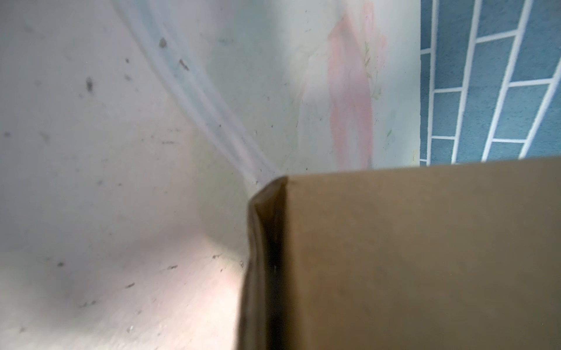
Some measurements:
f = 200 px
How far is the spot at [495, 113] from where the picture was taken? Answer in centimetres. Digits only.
30.3

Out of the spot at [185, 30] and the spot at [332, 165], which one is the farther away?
spot at [332, 165]

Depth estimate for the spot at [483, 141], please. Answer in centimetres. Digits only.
34.0

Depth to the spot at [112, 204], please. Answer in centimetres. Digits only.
7.5

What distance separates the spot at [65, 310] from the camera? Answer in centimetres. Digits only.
7.2

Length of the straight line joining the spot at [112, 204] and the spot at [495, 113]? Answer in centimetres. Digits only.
47.8

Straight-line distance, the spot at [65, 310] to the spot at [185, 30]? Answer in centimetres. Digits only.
11.0

